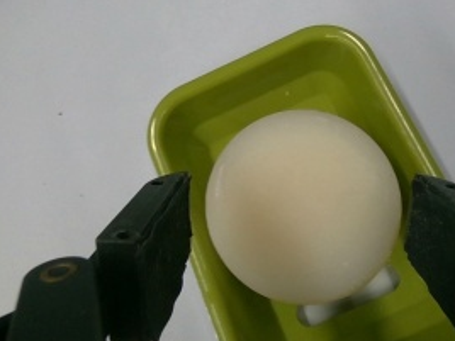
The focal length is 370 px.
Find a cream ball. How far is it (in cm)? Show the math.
Pixel: (304, 190)
Opposite edges: (303, 111), (303, 302)
Apparent size = 302 - 111 = 191 px
Actual size ~ 6.3 cm
Distance from the camera = focal length * actual size / apparent size = 370 * 6.3 / 191 = 12.2 cm
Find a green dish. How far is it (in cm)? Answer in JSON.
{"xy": [316, 72], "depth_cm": 15.5}
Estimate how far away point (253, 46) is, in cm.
18.5
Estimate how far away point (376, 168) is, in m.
0.119
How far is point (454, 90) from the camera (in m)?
0.166
